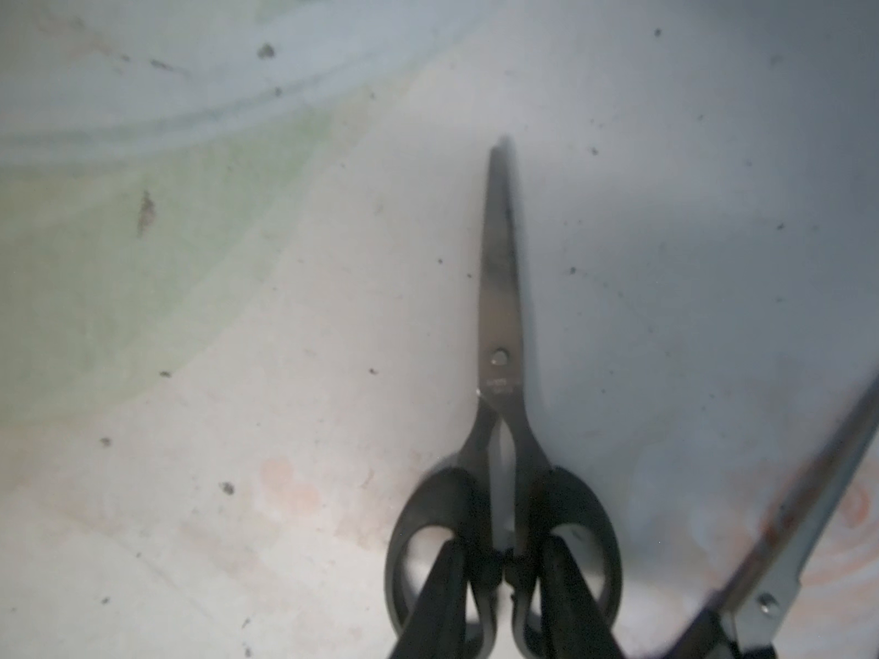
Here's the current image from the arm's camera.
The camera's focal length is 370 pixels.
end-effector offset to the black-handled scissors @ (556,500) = 1.5 cm to the right, 1.6 cm up, 0.0 cm forward
